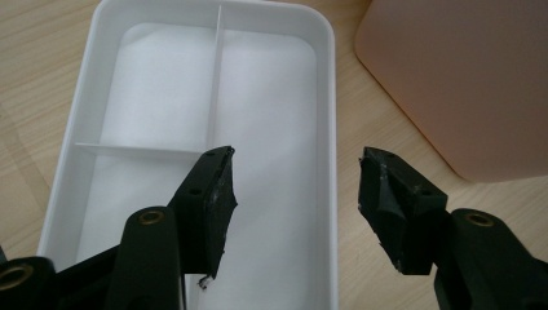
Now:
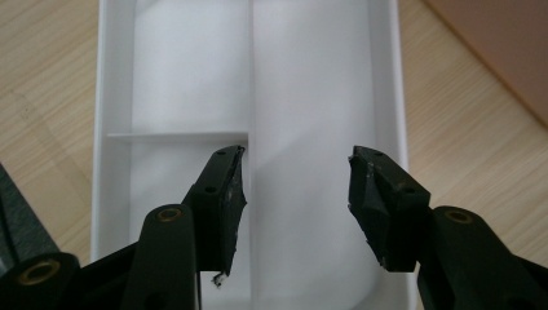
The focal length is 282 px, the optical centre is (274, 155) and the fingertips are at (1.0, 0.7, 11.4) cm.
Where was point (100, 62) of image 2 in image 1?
[81, 76]
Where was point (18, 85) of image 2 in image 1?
out of view
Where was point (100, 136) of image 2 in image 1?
[68, 143]
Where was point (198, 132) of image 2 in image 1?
[161, 149]
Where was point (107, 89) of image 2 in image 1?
[83, 103]
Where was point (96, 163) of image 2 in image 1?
[59, 169]
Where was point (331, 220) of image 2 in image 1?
[279, 236]
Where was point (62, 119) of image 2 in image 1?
[34, 128]
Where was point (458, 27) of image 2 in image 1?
[385, 86]
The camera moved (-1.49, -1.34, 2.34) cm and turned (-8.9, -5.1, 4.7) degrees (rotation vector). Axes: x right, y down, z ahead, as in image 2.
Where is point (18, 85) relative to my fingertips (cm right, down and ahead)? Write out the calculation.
Match in image 1: out of view, so can't triangulate
Estimated depth ≈ 17.6 cm
Right of the camera = (x - centre x) * depth / focal length = (18 - 274) * 17.6 / 282 = -16.0 cm
Down from the camera = (y - centre y) * depth / focal length = (85 - 155) * 17.6 / 282 = -4.4 cm
From the fingertips = (right, down, depth) - fingertips = (-16.0, -4.4, 17.6) - (1.0, 0.7, 11.4) = (-17.0, -5.1, 6.2) cm
Between the fingers? no
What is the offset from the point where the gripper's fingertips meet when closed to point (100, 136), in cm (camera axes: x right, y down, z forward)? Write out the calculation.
Match in image 1: (68, 143)
Lens distortion: small
Without the rotation = (68, 143) rotated by (8.9, 5.1, -4.7) degrees = (100, 116)
Shift in y = 116 - 136 = -20 px
Pixels from centre = 116 - 155 = -39 px
Depth = (focal length * move down - pixels from centre * move ahead) / shift = (282 * (-1.34) - (-39) * 2.34) / (-20) = (-377.88 - (-91.26)) / (-20) = -286.62 / (-20) = 14.3 cm
Right of the camera = (x - centre x) * depth / focal length = (100 - 274) * 14.3 / 282 = -8.8 cm
Down from the camera = (y - centre y) * depth / focal length = (136 - 155) * 14.3 / 282 = -1.0 cm
From the fingertips = (right, down, depth) - fingertips = (-8.8, -1.0, 14.3) - (1.0, 0.7, 11.4) = (-9.8, -1.7, 2.9) cm
Between the fingers? no
